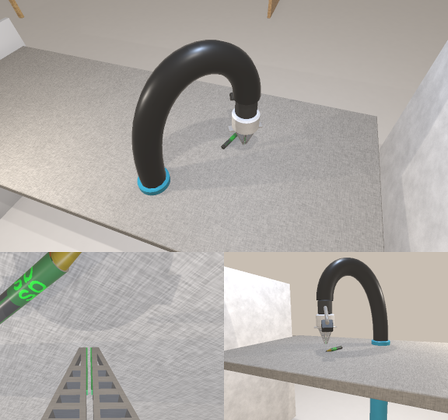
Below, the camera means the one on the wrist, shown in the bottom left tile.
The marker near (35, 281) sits 10 centimeters from the camera.
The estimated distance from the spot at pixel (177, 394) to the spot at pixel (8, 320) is 19 centimeters.
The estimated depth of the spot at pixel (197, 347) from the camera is 18 centimeters.
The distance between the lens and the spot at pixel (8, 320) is 14 centimeters.
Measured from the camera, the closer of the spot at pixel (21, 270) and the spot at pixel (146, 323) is the spot at pixel (21, 270).
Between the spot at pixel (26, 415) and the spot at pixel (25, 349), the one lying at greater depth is the spot at pixel (26, 415).
